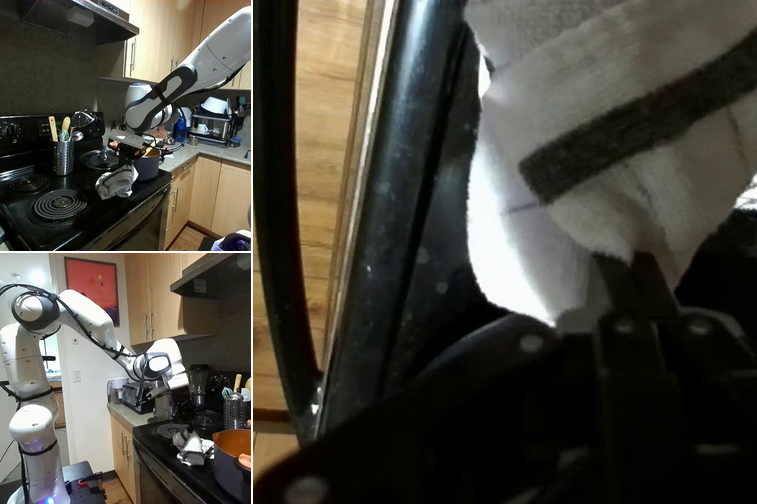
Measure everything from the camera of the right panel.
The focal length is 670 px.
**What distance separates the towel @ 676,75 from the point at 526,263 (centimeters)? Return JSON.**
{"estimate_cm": 6.2}

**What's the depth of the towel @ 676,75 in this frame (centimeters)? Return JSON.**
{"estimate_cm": 17.1}

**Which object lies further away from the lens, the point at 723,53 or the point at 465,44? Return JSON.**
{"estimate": "point at 465,44"}

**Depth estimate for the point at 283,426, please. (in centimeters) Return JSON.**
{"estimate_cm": 164.7}

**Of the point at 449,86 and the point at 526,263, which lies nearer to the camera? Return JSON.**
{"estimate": "point at 526,263"}

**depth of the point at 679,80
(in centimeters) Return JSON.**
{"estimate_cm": 17.1}

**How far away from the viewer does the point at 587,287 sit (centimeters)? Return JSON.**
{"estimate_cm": 16.2}

